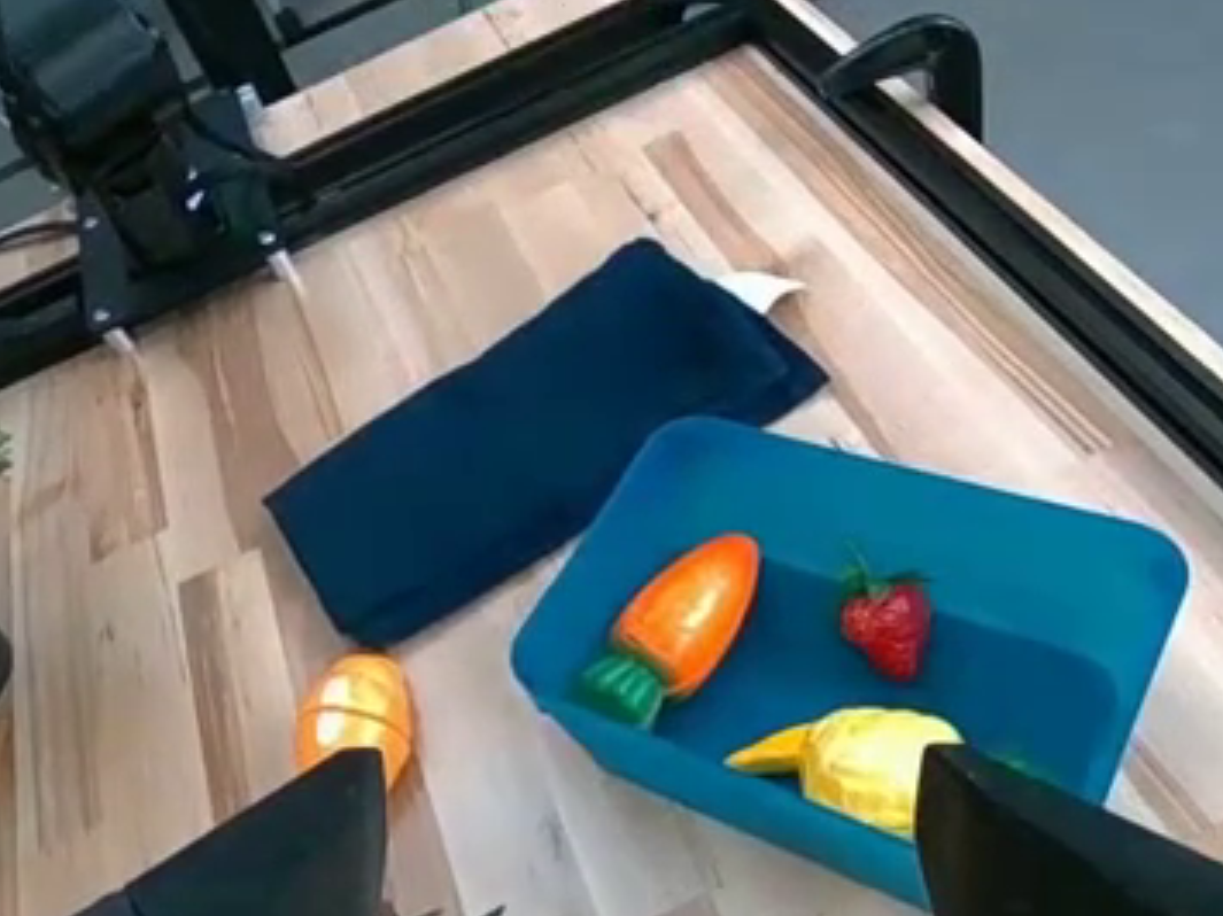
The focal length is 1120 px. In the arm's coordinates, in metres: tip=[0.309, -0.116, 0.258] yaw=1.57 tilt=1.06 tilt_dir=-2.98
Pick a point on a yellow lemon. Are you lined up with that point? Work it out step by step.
Yellow lemon: at (852, 759)
Going straight down, the gripper lands: below the picture
Gap right in the picture ~ 0.022 m
Gap up in the picture ~ 0.121 m
Picture right, in the arm's axes = (cos(yaw), sin(yaw)) = (cos(1.57), sin(1.57)) = (0.001, 1.000)
Picture up, in the arm's axes = (-sin(yaw), cos(yaw)) = (-1.000, 0.001)
Move = gap right * picture right + gap up * picture up = 0.022 * (0.001, 1.000) + 0.121 * (-1.000, 0.001) = (-0.121, 0.022) m
Goal = tip + move = (0.309, -0.116) + (-0.121, 0.022) = (0.188, -0.094) m
Length of the move = sqrt((-0.121)**2 + 0.022**2) = 0.123 m
Lined up (within 0.02 m)? 0.123 >= 0.02, so no
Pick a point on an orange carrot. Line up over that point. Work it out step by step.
Orange carrot: at (683, 618)
Going straight down, the gripper lands: below the picture
Gap right in the picture ~ -0.027 m
Gap up in the picture ~ 0.193 m
Picture right, in the arm's axes = (cos(yaw), sin(yaw)) = (cos(1.57), sin(1.57)) = (0.001, 1.000)
Picture up, in the arm's axes = (-sin(yaw), cos(yaw)) = (-1.000, 0.001)
Move = gap right * picture right + gap up * picture up = -0.027 * (0.001, 1.000) + 0.193 * (-1.000, 0.001) = (-0.193, -0.027) m
Goal = tip + move = (0.309, -0.116) + (-0.193, -0.027) = (0.116, -0.143) m
Length of the move = sqrt((-0.193)**2 + (-0.027)**2) = 0.195 m
Lined up before the move (within 0.02 m)? 0.195 >= 0.02, so no
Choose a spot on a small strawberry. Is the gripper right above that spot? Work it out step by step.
Small strawberry: at (883, 625)
Going straight down, the gripper lands: below the picture
Gap right in the picture ~ 0.041 m
Gap up in the picture ~ 0.183 m
Picture right, in the arm's axes = (cos(yaw), sin(yaw)) = (cos(1.57), sin(1.57)) = (0.001, 1.000)
Picture up, in the arm's axes = (-sin(yaw), cos(yaw)) = (-1.000, 0.001)
Move = gap right * picture right + gap up * picture up = 0.041 * (0.001, 1.000) + 0.183 * (-1.000, 0.001) = (-0.183, 0.041) m
Goal = tip + move = (0.309, -0.116) + (-0.183, 0.041) = (0.126, -0.075) m
Length of the move = sqrt((-0.183)**2 + 0.041**2) = 0.188 m
Lined up (within 0.02 m)? 0.188 >= 0.02, so no
